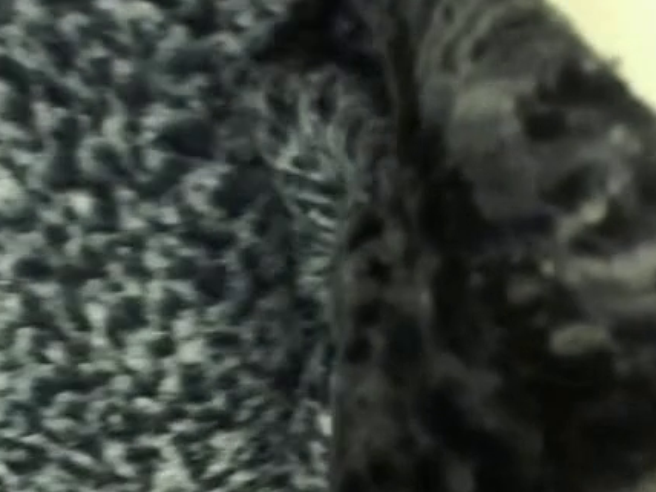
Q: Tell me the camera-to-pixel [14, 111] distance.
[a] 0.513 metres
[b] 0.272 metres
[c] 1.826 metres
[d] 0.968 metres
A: b
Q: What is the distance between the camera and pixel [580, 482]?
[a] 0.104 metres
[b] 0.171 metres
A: b
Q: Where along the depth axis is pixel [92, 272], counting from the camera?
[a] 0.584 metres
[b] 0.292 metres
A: b
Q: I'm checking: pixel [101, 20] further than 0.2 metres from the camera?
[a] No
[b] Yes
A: b
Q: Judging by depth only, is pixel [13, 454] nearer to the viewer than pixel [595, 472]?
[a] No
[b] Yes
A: a
